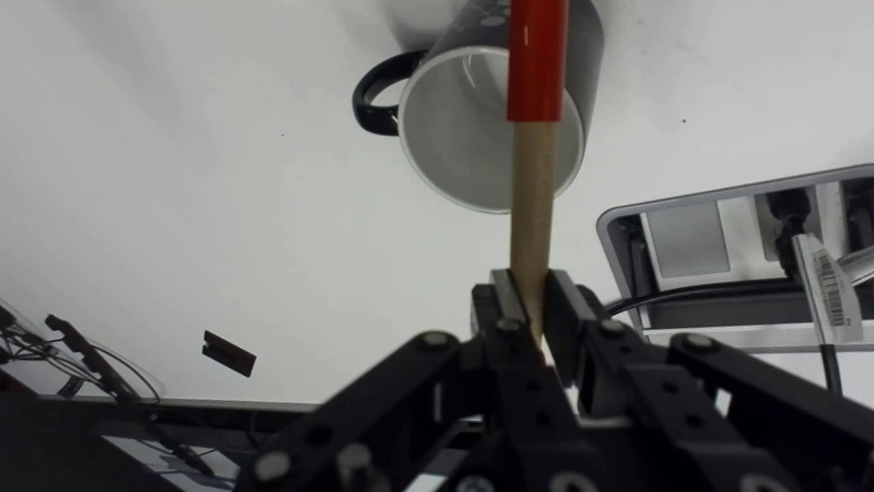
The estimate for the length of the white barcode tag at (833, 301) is 5.6 cm.
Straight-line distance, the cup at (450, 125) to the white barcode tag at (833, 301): 21.9 cm.
